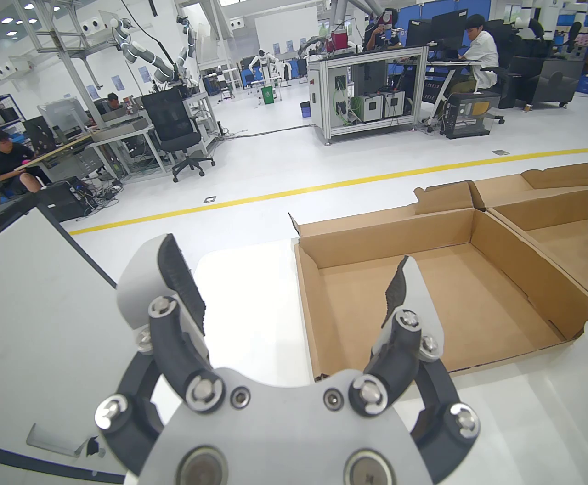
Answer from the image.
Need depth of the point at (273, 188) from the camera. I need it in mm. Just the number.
2337
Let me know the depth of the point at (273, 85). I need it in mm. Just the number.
5972
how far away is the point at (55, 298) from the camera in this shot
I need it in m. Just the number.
0.399
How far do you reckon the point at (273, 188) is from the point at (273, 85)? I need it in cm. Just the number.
530.6
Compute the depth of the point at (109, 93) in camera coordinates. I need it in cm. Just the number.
390.8
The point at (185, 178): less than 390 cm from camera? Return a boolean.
True
